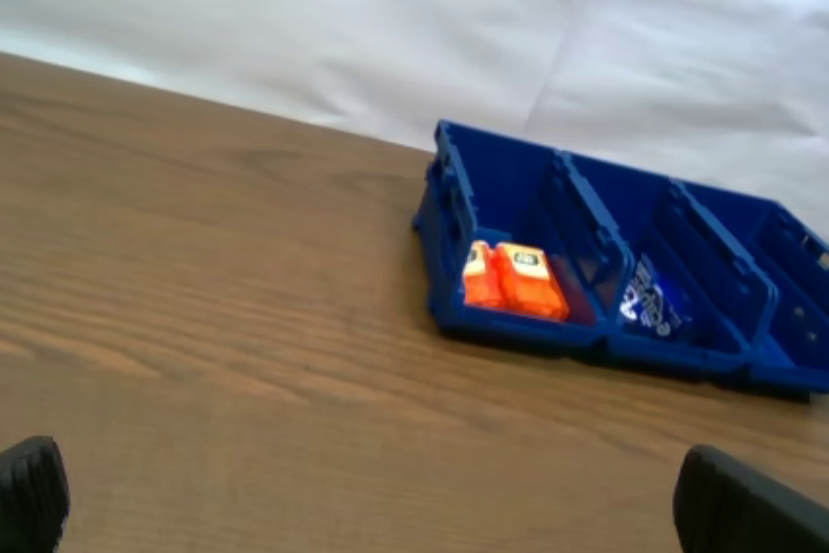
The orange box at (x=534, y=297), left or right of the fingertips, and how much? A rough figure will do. Right by 93 mm.
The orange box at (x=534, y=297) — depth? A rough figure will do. ~399 mm.
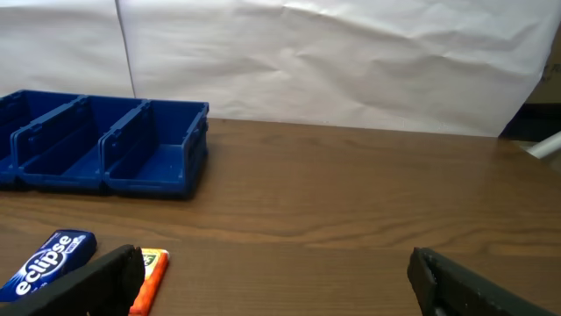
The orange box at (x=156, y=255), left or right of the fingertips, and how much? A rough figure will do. Left by 122 mm.
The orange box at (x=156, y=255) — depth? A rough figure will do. ~279 mm.
